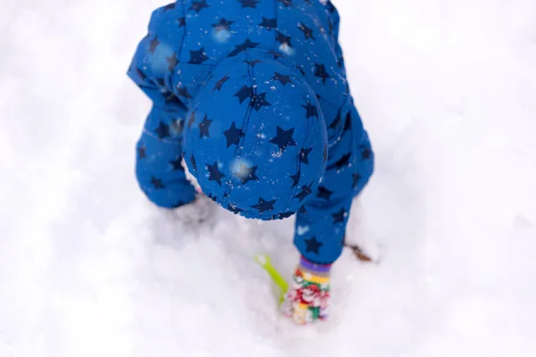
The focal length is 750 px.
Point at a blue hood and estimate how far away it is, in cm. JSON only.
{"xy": [256, 136], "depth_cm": 102.5}
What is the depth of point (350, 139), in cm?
127.1
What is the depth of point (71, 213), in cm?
153.5
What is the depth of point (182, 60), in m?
1.164
